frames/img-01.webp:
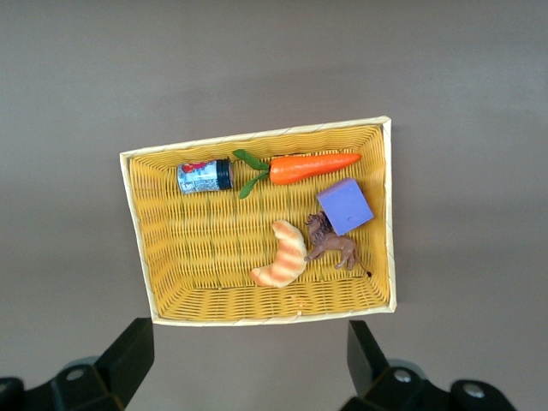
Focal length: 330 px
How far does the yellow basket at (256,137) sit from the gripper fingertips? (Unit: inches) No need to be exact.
about 13 in
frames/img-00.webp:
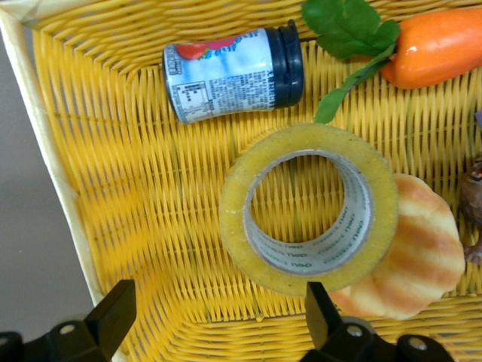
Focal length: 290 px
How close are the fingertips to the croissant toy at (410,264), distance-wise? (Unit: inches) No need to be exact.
about 6 in
